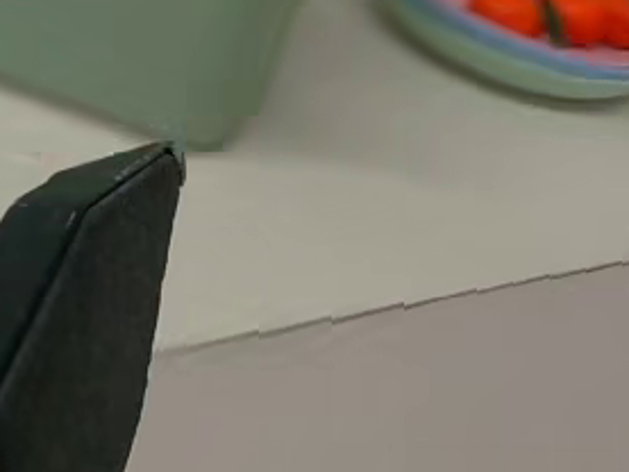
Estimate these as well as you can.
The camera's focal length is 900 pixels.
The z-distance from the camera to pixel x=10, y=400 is 6.5 cm.
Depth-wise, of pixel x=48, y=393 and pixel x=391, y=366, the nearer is pixel x=48, y=393.
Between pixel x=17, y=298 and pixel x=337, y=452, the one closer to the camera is pixel x=17, y=298.
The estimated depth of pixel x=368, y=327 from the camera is 31.1 cm.
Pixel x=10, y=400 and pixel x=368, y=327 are 25.0 cm apart.
